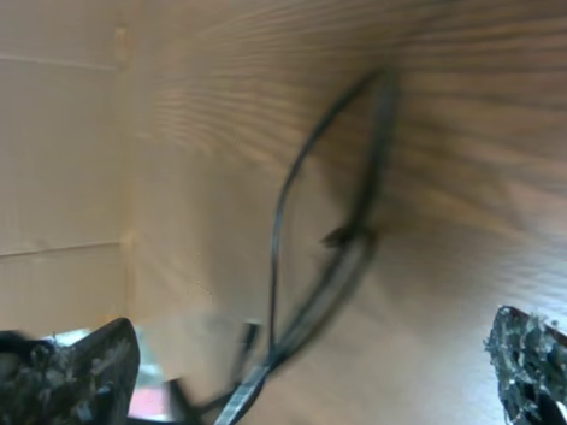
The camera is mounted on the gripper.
Comparing the surface at (395, 225) with the surface at (547, 45), the nearer to the camera is the surface at (547, 45).
In this photo, of the surface at (231, 254) and the surface at (496, 212), the one closer to the camera is the surface at (496, 212).
From the lens, the surface at (344, 135) is about 259 millimetres away.
Comparing the surface at (105, 60) with the surface at (178, 158), the nearer to the camera is the surface at (178, 158).
